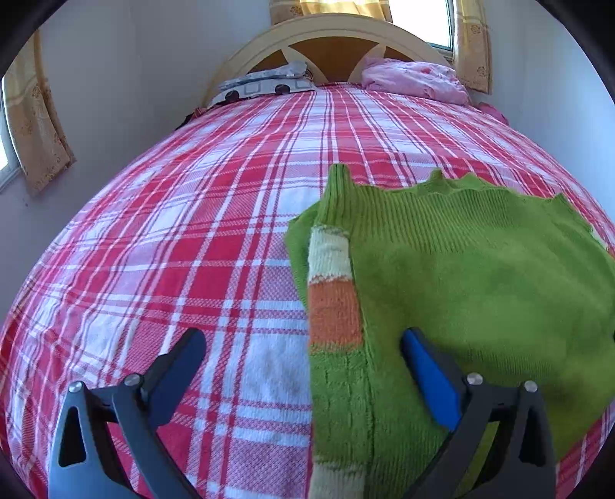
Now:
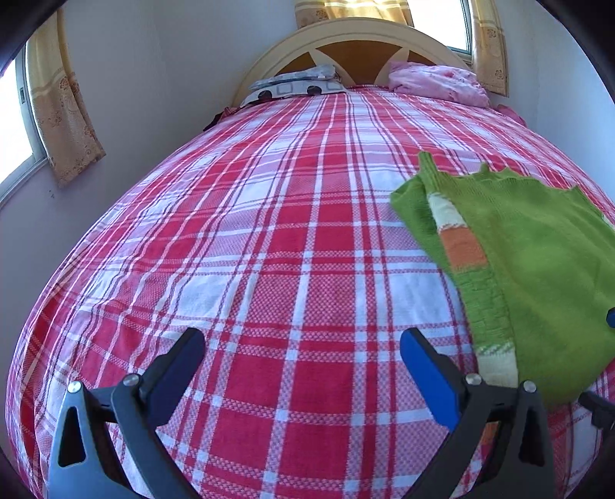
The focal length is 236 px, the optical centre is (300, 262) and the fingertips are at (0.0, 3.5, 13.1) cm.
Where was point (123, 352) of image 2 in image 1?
[53, 379]
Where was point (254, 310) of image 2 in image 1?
[129, 357]
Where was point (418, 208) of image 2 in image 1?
[303, 246]
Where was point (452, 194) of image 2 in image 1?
[358, 224]
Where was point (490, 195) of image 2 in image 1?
[432, 215]
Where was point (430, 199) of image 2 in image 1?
[312, 236]
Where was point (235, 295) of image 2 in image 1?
[119, 340]
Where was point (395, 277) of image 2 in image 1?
[258, 339]
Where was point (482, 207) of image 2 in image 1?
[404, 239]
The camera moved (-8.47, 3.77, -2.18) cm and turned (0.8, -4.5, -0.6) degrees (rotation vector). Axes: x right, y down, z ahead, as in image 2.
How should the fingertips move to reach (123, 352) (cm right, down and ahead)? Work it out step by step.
In image 1: (53, 379)
Lens distortion: too large to triangulate
Estimated depth ≈ 14.4 cm
Right of the camera ≈ -14.7 cm
Down from the camera ≈ 7.5 cm
Offset = (right, down, depth) - fingertips = (-14.7, 7.5, 14.4) - (0.0, 3.5, 13.1) = (-14.7, 4.0, 1.3) cm
Would closing now pinch that exact spot? no
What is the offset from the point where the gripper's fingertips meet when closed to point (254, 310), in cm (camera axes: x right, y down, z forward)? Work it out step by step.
In image 1: (129, 357)
Lens distortion: too large to triangulate
Estimated depth ≈ 16.1 cm
Right of the camera = (x - centre x) · depth / focal length = (254 - 300) · 16.1 / 236 = -3.1 cm
Down from the camera = (y - centre y) · depth / focal length = (310 - 262) · 16.1 / 236 = 3.3 cm
Offset = (right, down, depth) - fingertips = (-3.1, 3.3, 16.1) - (0.0, 3.5, 13.1) = (-3.1, -0.2, 3.0) cm
Would closing now pinch that exact spot? no
